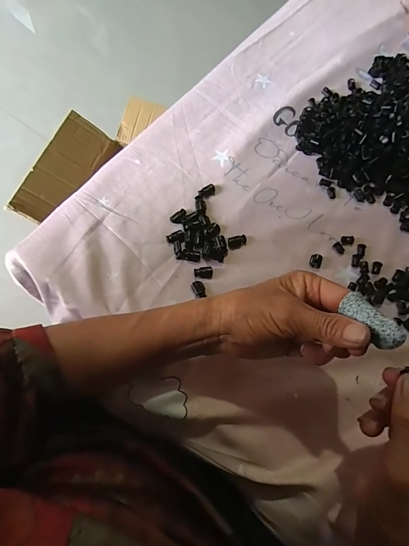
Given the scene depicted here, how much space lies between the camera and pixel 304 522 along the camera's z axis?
293mm

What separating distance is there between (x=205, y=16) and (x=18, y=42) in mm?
1201

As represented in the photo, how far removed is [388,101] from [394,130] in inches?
2.55

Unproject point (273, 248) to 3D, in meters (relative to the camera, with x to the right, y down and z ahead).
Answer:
(0.081, -0.028, 0.377)

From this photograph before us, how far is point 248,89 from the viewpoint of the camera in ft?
1.523

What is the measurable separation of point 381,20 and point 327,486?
0.668 meters

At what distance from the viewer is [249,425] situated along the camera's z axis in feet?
1.013

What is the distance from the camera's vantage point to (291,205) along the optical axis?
400mm

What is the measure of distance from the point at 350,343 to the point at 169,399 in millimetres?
179

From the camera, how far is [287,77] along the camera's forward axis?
476 mm

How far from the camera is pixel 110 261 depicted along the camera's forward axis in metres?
0.361

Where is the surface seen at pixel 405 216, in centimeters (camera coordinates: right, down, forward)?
(24.8, -6.9, 39.6)

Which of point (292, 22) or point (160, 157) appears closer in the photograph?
point (160, 157)

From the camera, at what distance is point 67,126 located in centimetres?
74.0

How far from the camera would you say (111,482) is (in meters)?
0.267

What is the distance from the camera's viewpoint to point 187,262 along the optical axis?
366 millimetres

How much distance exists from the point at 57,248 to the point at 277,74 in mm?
402

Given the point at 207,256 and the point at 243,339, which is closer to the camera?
the point at 243,339

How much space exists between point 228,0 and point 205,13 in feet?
0.520

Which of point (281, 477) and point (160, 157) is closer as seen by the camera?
point (281, 477)

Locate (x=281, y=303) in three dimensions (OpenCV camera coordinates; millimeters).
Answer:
(59, 23, 244)

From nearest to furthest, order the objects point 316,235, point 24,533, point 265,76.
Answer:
point 24,533, point 316,235, point 265,76

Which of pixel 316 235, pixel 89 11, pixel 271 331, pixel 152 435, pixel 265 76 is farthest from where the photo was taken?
pixel 89 11
